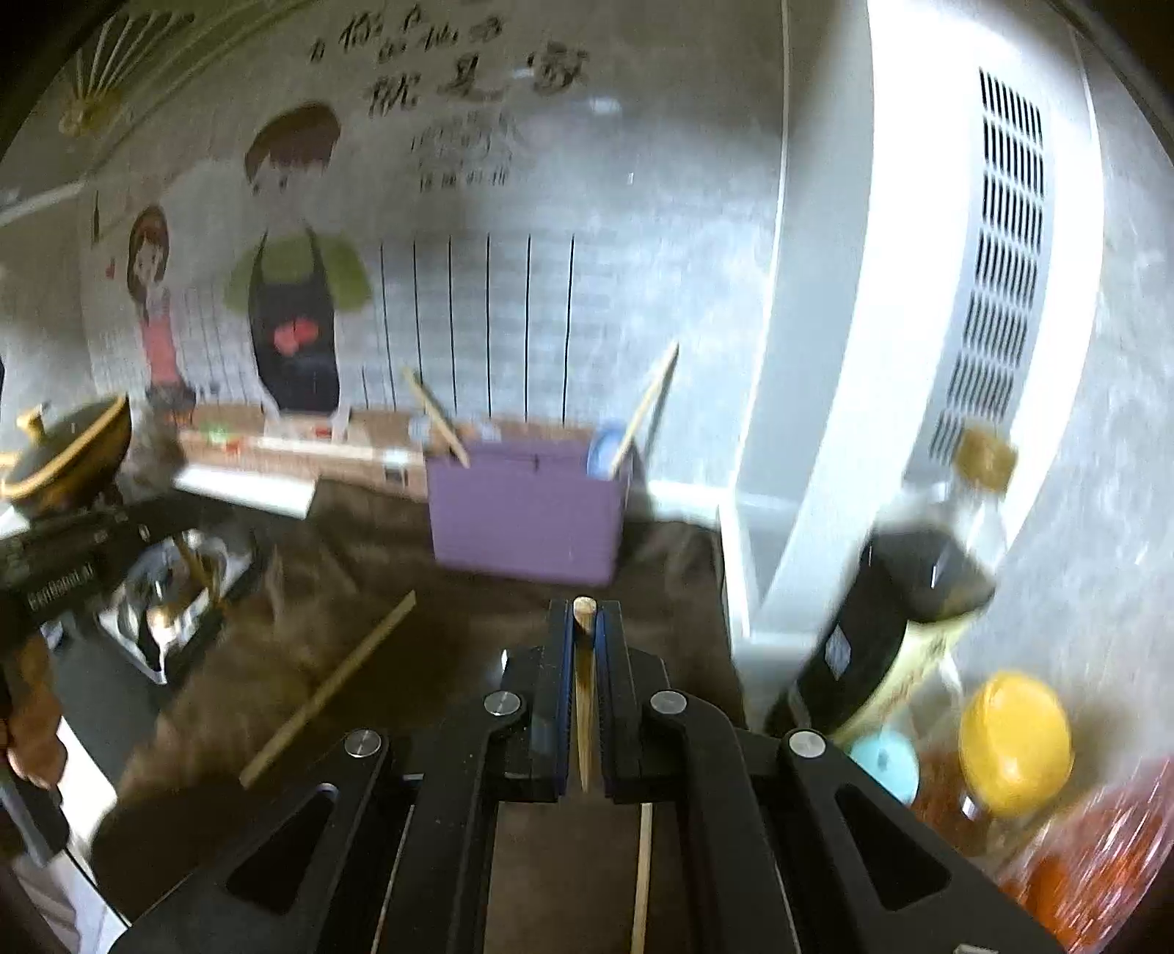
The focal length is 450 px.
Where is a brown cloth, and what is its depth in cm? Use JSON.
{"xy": [564, 862], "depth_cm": 21.5}
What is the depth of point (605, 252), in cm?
36.6
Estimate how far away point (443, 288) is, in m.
0.405
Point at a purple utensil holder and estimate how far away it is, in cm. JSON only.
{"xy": [527, 514], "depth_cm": 39.6}
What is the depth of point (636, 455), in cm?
47.6
